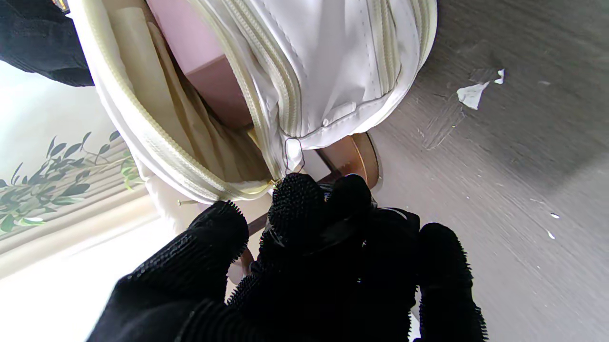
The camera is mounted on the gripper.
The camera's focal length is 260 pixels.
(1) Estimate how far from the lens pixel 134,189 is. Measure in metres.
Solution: 0.603 metres
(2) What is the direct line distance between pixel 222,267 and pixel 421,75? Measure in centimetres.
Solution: 13.3 centimetres
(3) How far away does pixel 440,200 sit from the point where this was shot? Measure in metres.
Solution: 0.177 metres
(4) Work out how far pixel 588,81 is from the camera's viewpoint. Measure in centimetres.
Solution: 7.8 centimetres
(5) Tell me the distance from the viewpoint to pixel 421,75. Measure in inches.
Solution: 5.3 inches
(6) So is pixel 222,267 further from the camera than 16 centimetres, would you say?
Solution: no
